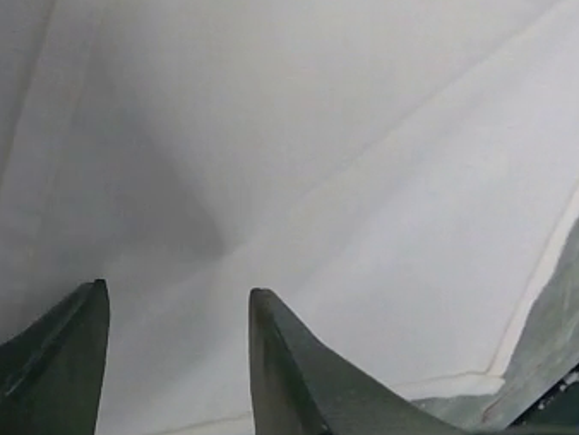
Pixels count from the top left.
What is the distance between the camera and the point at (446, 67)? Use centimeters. 18.9 cm
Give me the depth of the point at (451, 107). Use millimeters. 199 mm
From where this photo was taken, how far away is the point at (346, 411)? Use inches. 3.2 in
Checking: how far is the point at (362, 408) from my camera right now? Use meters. 0.083 m
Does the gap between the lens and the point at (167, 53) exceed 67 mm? Yes
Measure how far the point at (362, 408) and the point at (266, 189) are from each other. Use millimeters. 96 mm
